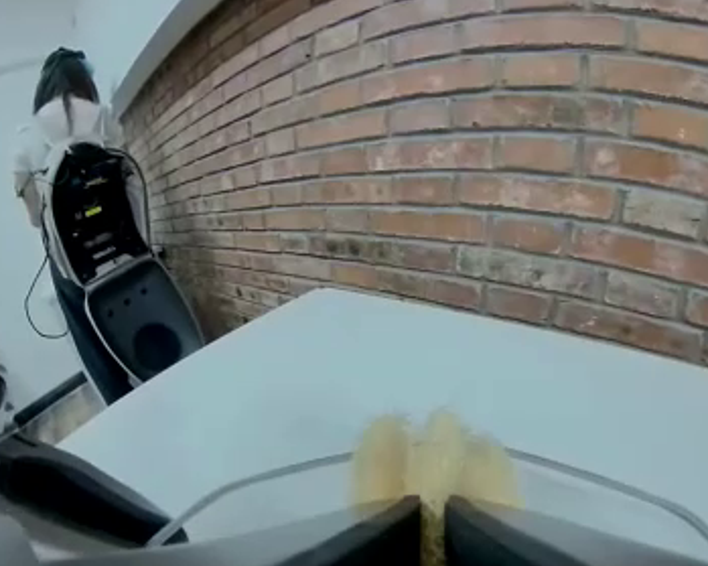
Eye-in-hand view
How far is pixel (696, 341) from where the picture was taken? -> 273mm
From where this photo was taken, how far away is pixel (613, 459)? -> 155mm
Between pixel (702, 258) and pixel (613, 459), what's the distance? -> 341mm
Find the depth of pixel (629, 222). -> 321mm
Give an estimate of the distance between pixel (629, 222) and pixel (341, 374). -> 433mm
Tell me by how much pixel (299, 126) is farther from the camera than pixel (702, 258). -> 435mm
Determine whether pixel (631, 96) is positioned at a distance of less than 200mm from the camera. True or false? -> False
